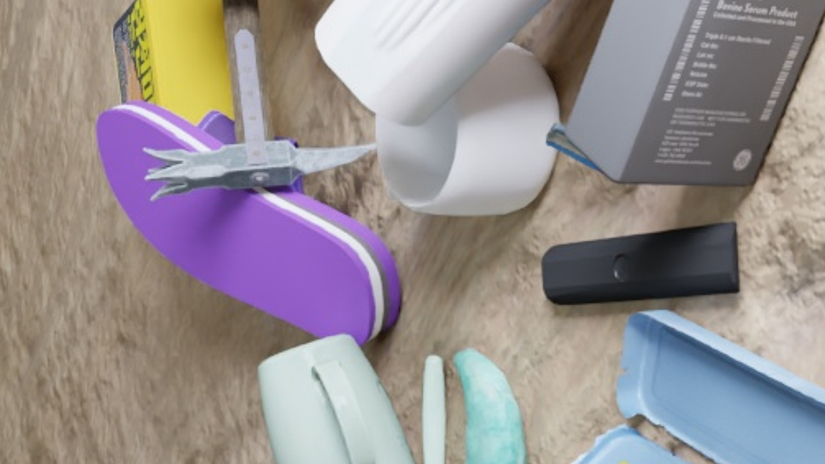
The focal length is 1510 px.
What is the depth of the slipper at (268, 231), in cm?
102.7
